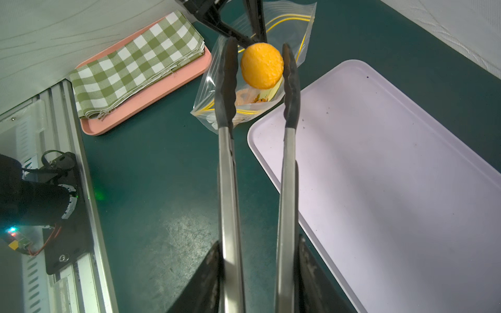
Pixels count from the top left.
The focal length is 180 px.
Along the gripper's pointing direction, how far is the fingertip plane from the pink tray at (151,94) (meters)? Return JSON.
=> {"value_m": 0.339}
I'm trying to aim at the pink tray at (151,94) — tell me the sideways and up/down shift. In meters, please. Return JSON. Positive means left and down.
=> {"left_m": 0.238, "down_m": -0.021}
